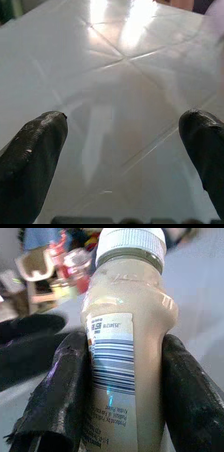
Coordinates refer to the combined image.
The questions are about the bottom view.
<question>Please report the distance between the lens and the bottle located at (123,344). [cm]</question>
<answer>The depth is 6.8 cm.</answer>
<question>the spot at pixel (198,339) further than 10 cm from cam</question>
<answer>yes</answer>
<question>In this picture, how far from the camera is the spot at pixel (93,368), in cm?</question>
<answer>It's roughly 7.2 cm from the lens.</answer>
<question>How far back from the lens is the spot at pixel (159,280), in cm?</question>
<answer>Depth: 8.5 cm.</answer>
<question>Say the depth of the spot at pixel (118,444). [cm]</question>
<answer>It's roughly 6.4 cm from the lens.</answer>
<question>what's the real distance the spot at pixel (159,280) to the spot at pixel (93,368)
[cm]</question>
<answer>That's roughly 4.9 cm.</answer>
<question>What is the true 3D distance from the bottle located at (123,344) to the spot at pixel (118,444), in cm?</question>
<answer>About 3.4 cm apart.</answer>
